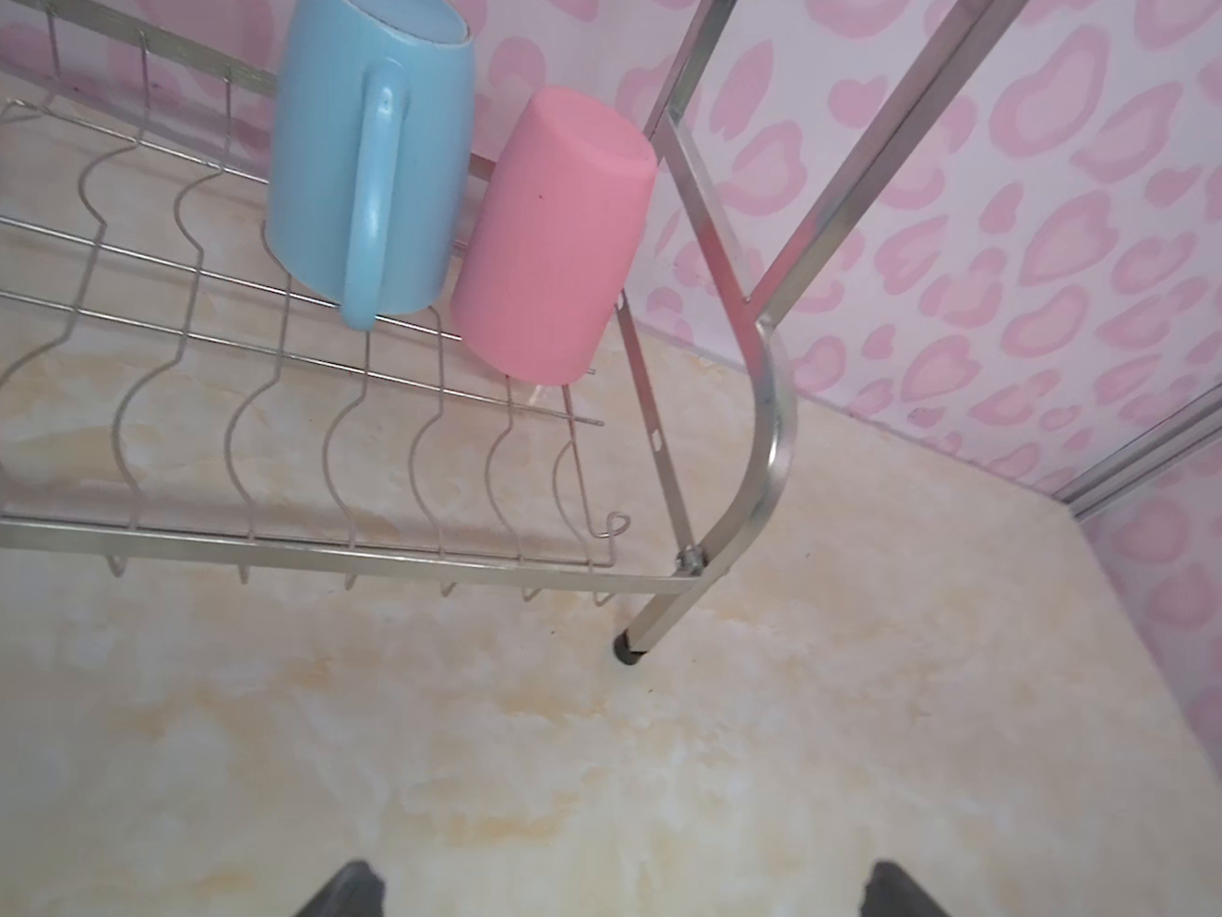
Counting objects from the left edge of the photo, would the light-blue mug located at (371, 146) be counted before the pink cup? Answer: Yes
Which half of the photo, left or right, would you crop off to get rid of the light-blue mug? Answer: Left
